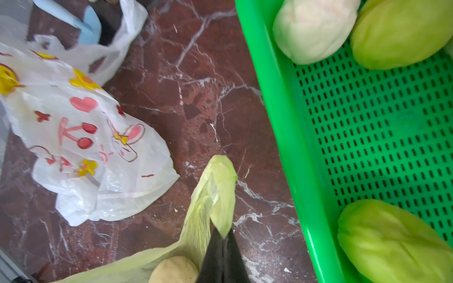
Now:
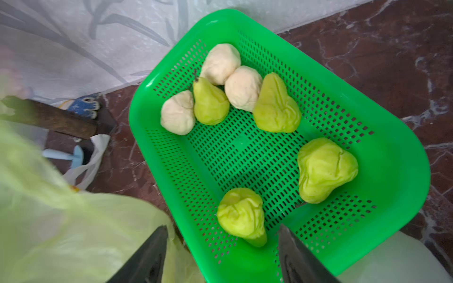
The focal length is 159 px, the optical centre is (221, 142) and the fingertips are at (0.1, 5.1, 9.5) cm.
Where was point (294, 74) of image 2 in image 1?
out of view
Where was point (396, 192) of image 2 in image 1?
out of view
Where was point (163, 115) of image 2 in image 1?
[301, 4]
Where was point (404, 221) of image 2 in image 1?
out of view
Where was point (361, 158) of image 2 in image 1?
out of view
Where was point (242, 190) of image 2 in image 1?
[408, 218]
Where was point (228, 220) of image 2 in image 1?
[387, 268]
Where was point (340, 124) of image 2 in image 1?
out of view
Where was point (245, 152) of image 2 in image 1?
[406, 144]
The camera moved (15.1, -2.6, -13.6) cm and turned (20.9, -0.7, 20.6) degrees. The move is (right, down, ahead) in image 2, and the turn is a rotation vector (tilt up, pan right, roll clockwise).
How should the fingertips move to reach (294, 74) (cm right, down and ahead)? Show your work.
In image 1: out of view, so can't triangulate
Depth by eye ≈ 22.9 cm
Right of the camera ≈ 10.5 cm
Down from the camera ≈ -9.1 cm
Offset = (right, down, depth) − fingertips = (10.5, -9.1, 22.9) − (0.1, 5.1, 9.5) = (10.4, -14.2, 13.4) cm
Between the fingers? no
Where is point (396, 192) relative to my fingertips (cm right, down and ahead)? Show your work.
In image 1: out of view, so can't triangulate
Depth by eye ≈ 15.4 cm
Right of the camera ≈ 17.0 cm
Down from the camera ≈ 4.5 cm
Offset = (right, down, depth) − fingertips = (17.0, 4.5, 15.4) − (0.1, 5.1, 9.5) = (16.9, -0.6, 5.9) cm
Between the fingers? no
